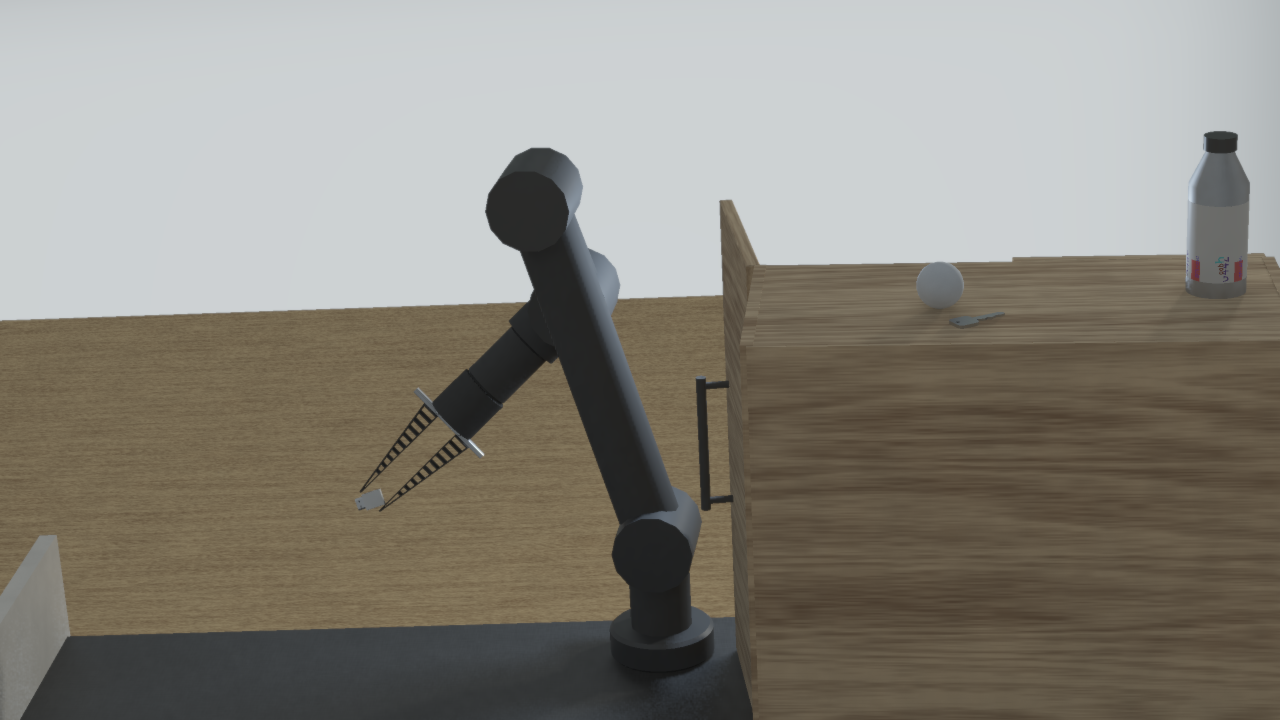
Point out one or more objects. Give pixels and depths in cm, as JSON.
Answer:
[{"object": "plug", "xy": [370, 500], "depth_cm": 278.0}, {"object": "key", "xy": [972, 321], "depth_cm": 219.5}]

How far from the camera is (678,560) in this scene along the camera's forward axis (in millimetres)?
2706

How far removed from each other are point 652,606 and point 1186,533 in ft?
2.427

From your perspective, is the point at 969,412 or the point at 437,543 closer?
the point at 969,412

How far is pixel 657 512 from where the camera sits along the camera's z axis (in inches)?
106.71

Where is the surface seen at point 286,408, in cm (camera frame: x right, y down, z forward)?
(-89.9, 12.3, 628.6)

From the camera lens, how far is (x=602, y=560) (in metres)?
5.301

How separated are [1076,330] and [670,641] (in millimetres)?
753

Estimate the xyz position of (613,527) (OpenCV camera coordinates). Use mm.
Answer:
(-59, 370, 5466)

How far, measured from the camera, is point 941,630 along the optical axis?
2.241m

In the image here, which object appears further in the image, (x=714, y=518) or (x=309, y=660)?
(x=714, y=518)

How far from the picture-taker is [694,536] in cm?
273.5

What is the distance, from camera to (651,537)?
270.1cm

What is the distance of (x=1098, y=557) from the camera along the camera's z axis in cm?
220.2

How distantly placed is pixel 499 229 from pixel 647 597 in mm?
452

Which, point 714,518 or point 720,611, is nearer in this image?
point 720,611

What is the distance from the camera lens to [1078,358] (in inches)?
84.33

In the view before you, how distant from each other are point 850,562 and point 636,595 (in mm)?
566
